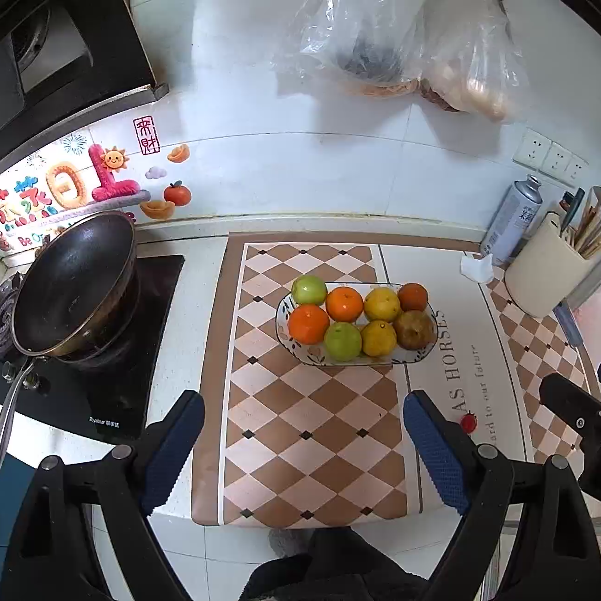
how wide would u say the green apple at 309,291 is
I need it in meters. Tell me briefly.
0.057 m wide.
